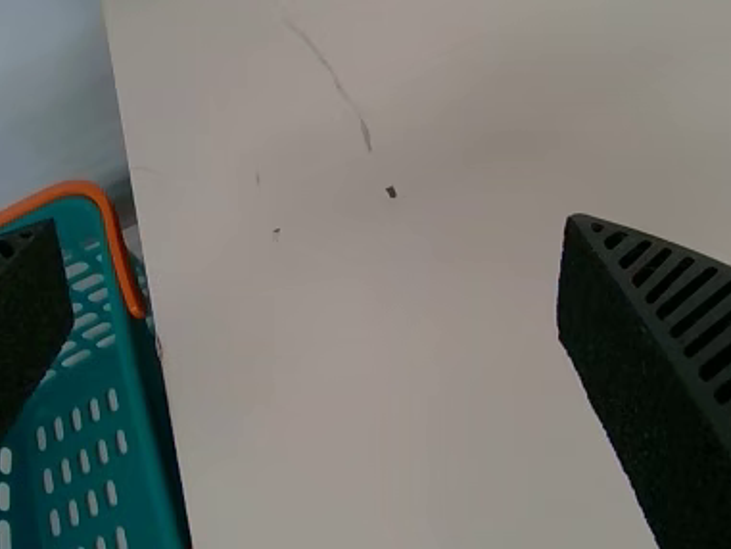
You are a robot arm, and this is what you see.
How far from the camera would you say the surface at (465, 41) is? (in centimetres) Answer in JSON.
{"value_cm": 36.2}

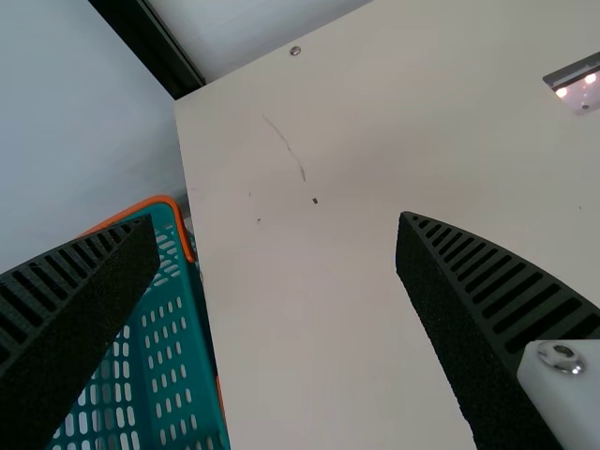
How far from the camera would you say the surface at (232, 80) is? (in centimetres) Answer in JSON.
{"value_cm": 45.3}

